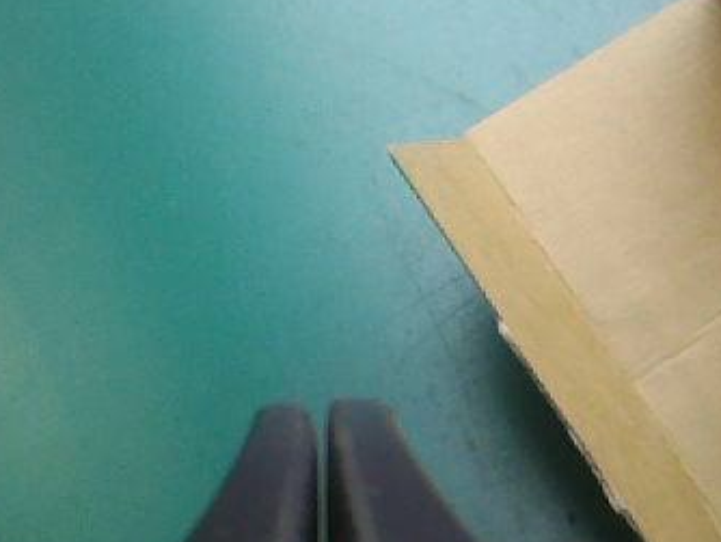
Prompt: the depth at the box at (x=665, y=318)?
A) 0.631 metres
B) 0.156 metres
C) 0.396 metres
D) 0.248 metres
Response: C) 0.396 metres

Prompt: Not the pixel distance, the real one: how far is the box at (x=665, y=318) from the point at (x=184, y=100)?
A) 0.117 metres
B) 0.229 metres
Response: B) 0.229 metres

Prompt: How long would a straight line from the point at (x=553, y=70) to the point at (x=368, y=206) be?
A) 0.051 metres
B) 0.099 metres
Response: B) 0.099 metres

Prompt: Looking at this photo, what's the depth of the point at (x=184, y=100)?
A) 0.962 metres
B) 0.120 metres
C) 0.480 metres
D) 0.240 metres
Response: C) 0.480 metres

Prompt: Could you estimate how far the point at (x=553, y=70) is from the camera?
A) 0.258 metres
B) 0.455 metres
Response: B) 0.455 metres

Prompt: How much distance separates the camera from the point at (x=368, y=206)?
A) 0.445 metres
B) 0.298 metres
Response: A) 0.445 metres

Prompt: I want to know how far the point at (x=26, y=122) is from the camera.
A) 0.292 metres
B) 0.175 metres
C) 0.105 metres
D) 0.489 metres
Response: D) 0.489 metres

